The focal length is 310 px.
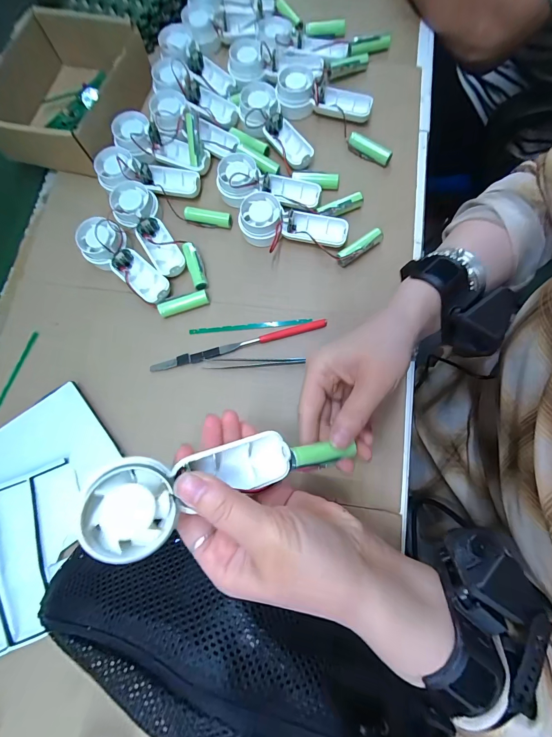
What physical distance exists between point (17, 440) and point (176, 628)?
0.225m

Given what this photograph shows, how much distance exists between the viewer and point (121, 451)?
28.5 cm

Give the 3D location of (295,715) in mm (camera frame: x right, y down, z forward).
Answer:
(11, 192, 172)

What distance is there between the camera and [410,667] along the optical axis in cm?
16.0

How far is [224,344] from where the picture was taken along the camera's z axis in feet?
1.016

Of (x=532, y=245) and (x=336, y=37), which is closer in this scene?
(x=532, y=245)

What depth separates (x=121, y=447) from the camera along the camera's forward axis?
0.287 metres

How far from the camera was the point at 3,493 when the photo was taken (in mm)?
277

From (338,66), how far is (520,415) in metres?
0.428

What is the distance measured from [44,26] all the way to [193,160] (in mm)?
254

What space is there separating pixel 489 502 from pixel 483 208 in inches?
10.42

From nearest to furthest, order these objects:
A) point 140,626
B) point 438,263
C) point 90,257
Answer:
point 140,626, point 438,263, point 90,257

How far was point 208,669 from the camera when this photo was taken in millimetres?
172

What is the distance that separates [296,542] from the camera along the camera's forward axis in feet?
0.484

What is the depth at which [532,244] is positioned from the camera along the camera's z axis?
26.6cm

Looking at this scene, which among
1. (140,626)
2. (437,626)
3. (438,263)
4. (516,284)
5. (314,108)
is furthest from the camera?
(314,108)

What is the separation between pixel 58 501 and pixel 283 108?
470 mm

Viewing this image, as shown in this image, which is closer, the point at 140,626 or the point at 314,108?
the point at 140,626

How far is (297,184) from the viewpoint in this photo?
0.335 metres

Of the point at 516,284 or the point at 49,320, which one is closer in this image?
the point at 516,284

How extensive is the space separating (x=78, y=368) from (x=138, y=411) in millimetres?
75

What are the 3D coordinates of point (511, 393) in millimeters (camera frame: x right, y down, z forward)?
(165, 17, 218)

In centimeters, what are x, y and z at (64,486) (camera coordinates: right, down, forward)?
(-19.1, 10.6, 28.1)
